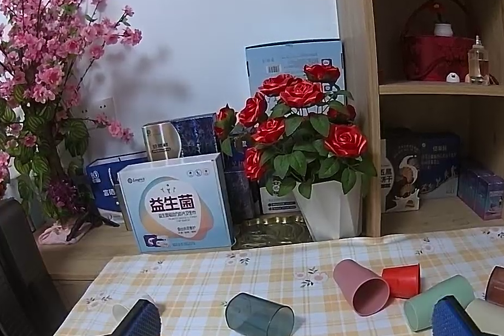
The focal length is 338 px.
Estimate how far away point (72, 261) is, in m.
0.855
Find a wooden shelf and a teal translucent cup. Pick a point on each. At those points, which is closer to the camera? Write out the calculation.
Wooden shelf: at (450, 91), depth ≈ 63.0 cm
Teal translucent cup: at (259, 319), depth ≈ 47.6 cm
Comparison: 47.6 < 63.0
Closer: teal translucent cup
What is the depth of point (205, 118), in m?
0.853
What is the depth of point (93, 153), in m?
1.064
